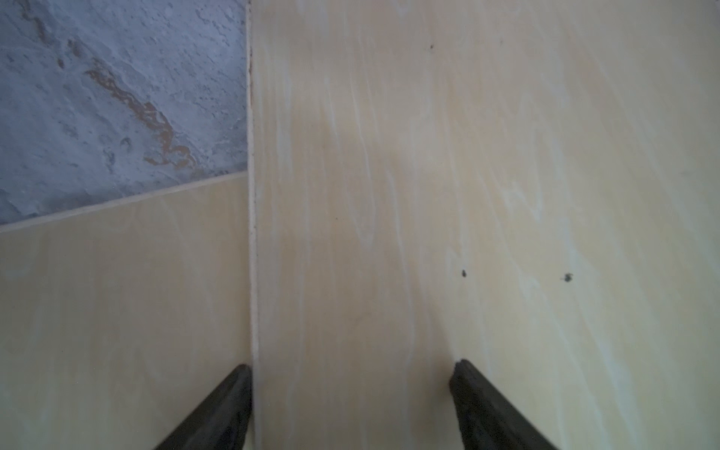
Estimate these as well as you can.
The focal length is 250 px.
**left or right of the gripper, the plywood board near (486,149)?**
right

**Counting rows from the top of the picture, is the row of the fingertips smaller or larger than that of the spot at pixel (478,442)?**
smaller

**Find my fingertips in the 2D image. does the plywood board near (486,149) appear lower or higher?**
higher

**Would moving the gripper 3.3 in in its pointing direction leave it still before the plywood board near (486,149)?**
no

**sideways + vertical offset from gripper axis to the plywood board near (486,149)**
2.3 in right, 2.7 in up

